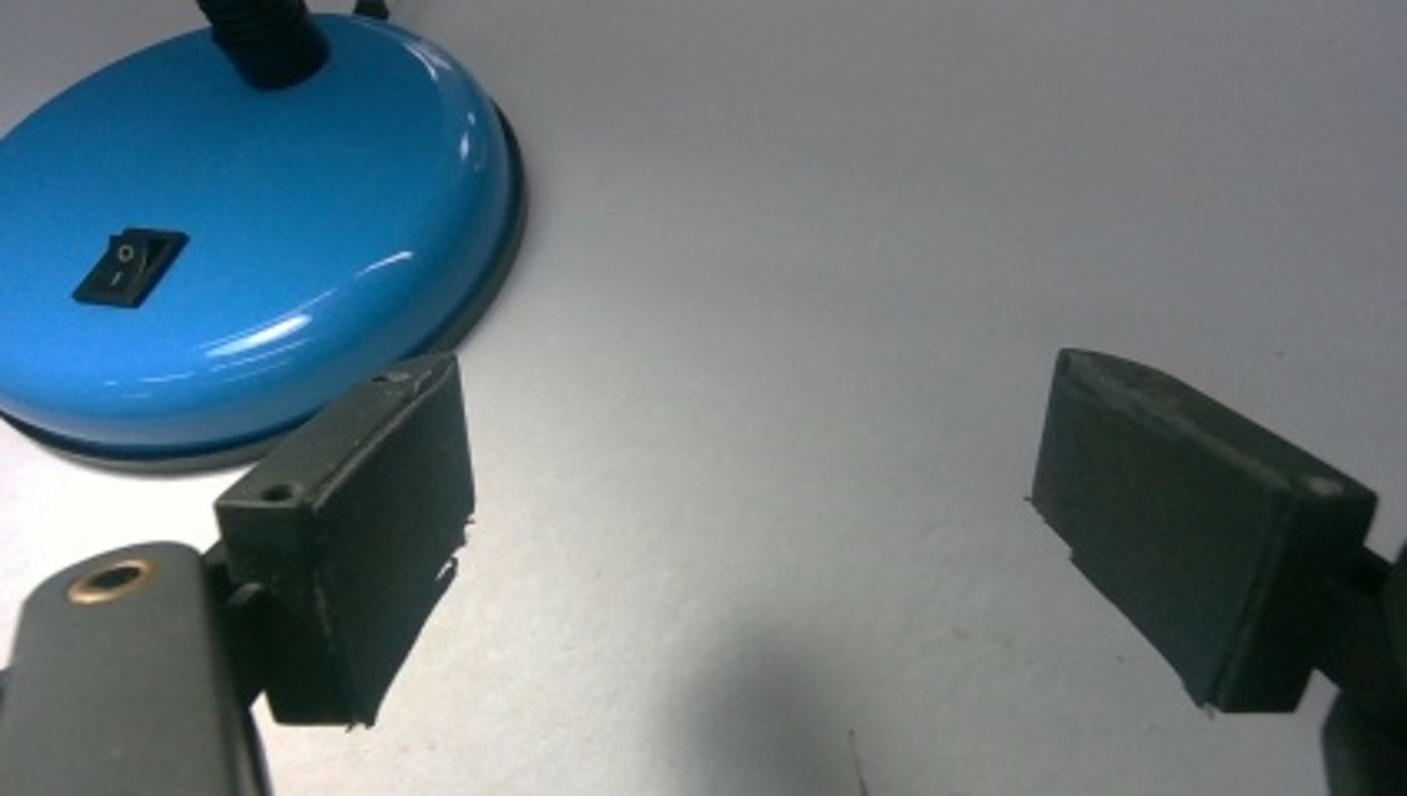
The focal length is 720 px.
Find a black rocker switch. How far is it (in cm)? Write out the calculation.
Location: (131, 270)
Opposite edges: (102, 303), (154, 231)
Span in pixels = sqrt((154 - 102)^2 + (303 - 231)^2) = 89 px
True span: about 2.0 cm
Depth = focal length * true span / span in pixels = 720 * 2.0 / 89 = 16.2 cm
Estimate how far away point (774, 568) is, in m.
0.141
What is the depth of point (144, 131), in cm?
18.2
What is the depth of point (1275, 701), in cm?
6.8
